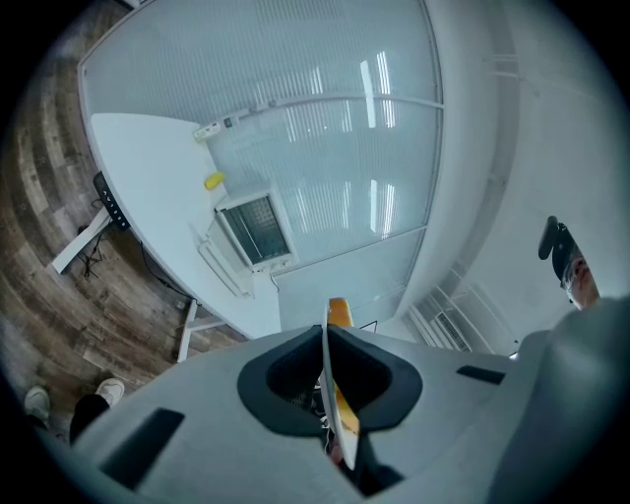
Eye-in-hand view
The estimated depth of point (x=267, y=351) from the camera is 0.067 m.
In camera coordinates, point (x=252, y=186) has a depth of 0.713 m.
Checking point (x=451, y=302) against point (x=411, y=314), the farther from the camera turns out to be point (x=411, y=314).
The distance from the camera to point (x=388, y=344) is 0.071 m.
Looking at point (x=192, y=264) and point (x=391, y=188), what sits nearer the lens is point (x=192, y=264).
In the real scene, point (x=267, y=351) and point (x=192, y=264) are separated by 0.490 m, point to point.
